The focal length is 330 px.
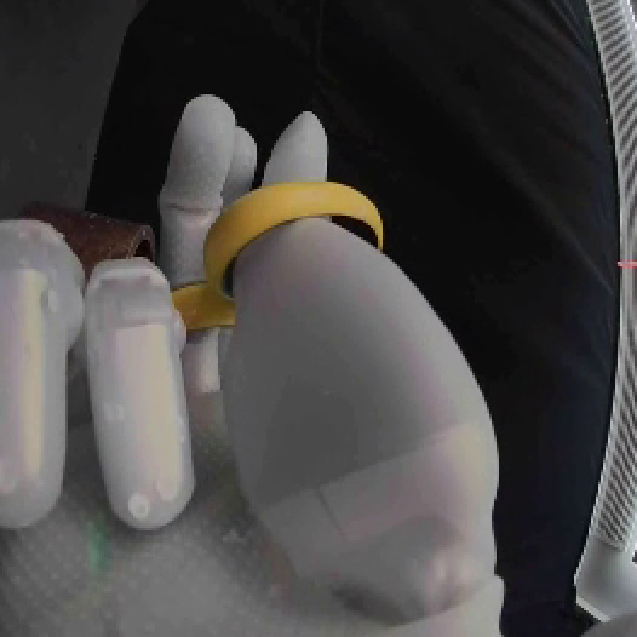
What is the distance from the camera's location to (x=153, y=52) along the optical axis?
559mm

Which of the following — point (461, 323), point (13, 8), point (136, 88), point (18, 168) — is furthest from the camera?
point (461, 323)

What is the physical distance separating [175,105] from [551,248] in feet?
3.62

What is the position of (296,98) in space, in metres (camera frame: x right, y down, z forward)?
(-0.042, -0.390, 0.654)

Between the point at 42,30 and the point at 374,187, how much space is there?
0.67m

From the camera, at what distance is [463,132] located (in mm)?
775

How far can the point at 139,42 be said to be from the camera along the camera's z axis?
547 mm

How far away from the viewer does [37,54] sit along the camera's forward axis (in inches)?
6.10

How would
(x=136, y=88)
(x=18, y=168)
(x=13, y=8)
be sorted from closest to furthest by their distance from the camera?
(x=13, y=8) < (x=18, y=168) < (x=136, y=88)

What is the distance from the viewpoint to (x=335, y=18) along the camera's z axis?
662 mm

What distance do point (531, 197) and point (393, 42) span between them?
55.3 centimetres

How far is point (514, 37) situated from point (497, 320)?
0.75 metres

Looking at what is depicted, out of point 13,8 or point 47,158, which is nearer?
point 13,8

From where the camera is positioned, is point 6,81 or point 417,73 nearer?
point 6,81

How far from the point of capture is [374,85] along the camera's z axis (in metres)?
0.70

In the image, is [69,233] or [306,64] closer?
[69,233]

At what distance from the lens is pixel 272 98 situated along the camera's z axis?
25.17 inches

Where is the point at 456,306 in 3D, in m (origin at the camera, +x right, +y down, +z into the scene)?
(0.347, -0.014, 0.796)

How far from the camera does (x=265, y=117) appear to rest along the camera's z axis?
0.64 metres

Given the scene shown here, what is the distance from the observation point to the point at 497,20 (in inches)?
31.38

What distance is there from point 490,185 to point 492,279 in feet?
0.67

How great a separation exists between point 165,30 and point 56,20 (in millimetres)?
532

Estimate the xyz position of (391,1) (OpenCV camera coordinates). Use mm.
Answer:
(223, -667, 697)
